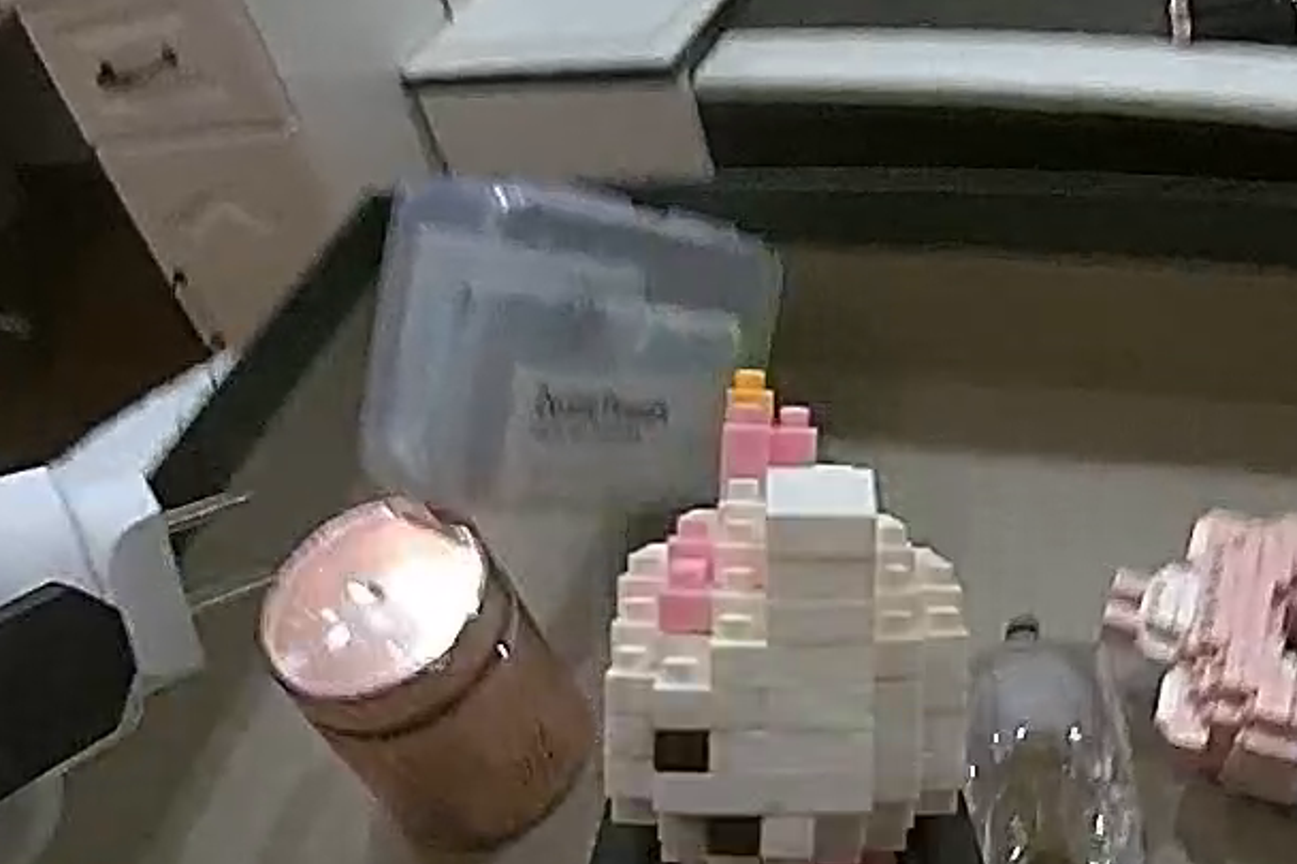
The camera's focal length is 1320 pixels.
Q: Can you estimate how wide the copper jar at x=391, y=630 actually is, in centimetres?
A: 4.2 centimetres
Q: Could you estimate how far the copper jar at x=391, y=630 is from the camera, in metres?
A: 0.218 metres
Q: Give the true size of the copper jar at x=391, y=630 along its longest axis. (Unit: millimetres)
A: 69 millimetres
